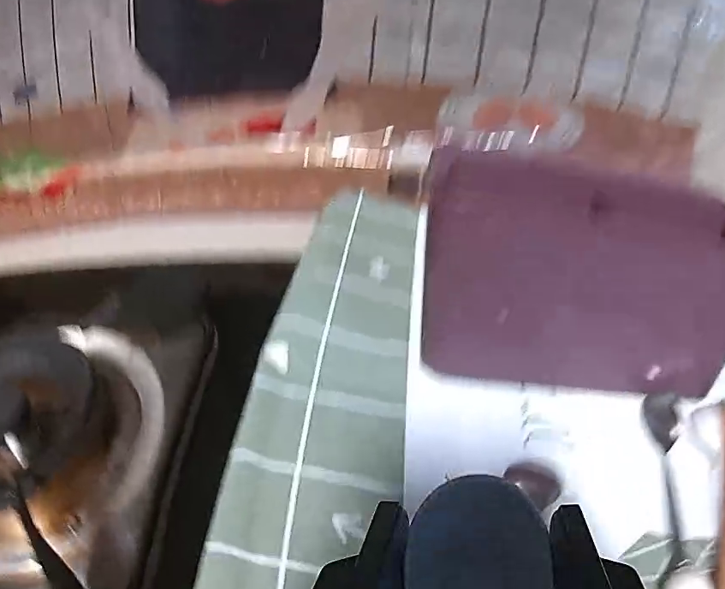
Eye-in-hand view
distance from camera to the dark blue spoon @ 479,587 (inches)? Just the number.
3.5
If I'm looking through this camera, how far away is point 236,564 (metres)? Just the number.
0.183
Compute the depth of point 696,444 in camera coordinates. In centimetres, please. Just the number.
23.9
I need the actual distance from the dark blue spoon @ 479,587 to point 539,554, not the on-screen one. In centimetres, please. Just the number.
1.5
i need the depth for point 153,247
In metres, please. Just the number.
0.414
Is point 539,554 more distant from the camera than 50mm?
yep
